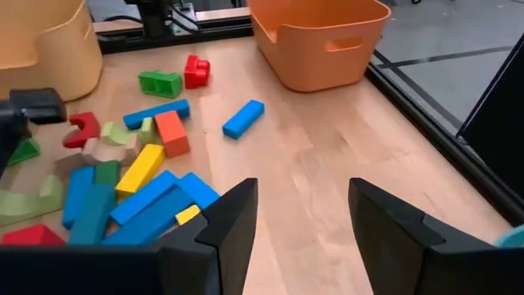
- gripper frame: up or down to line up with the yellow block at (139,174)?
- To aim directly at the yellow block at (139,174), the end effector must shift, in its own frame, down.
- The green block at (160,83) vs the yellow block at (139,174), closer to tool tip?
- Between the green block at (160,83) and the yellow block at (139,174), the end effector is closest to the yellow block.
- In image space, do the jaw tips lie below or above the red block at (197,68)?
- The jaw tips appear below the red block at (197,68) in the picture.
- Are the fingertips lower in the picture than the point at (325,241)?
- No.
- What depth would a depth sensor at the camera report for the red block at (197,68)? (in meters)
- The estimated depth of the red block at (197,68) from the camera is 0.487 m.
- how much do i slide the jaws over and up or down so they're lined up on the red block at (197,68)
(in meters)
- For the TCP to aim directly at the red block at (197,68), the required in-plane correction is 0.149 m to the left and 0.000 m up.
